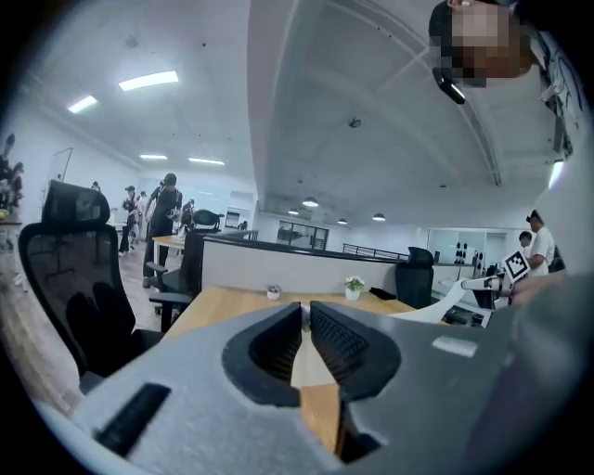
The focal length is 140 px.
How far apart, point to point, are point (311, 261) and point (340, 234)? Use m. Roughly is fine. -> 6.22 m
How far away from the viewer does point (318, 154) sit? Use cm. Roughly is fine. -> 361 cm
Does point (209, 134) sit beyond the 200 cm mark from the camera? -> Yes
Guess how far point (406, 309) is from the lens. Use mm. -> 700 mm
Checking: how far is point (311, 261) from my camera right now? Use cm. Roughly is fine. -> 85 cm
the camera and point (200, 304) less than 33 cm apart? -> No
